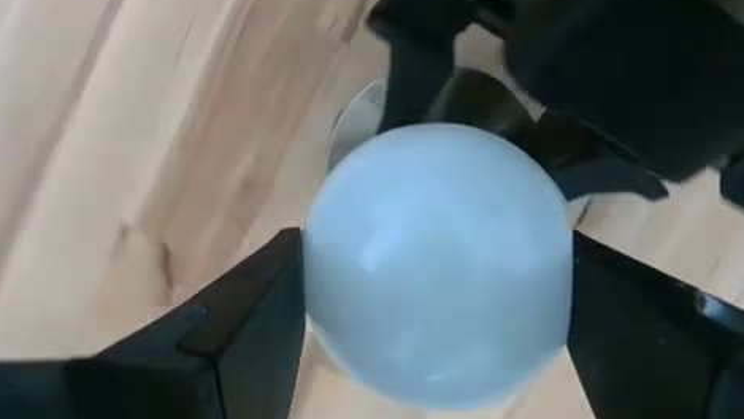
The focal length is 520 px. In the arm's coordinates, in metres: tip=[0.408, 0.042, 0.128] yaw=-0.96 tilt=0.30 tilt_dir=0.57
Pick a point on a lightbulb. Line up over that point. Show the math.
Lightbulb: at (441, 238)
Where the gripper would land: (431, 251)
Gap right in the image ≈ 0.000 m
Gap up in the image ≈ 0.007 m
Image right, in the arm's axes = (cos(yaw), sin(yaw)) = (cos(-0.96), sin(-0.96)) = (0.574, -0.819)
Image up, in the arm's axes = (-sin(yaw), cos(yaw)) = (0.819, 0.574)
Move = gap right × image right + gap up × image up = 0.000 × (0.574, -0.819) + 0.007 × (0.819, 0.574) = (0.006, 0.004) m
Target = tip + move = (0.408, 0.042) + (0.006, 0.004) = (0.414, 0.046) m
Length of the move = √(0.006² + 0.004²) = 0.007 m
Lined up to begin with (within 0.02 m)? 0.007 < 0.02, so yes
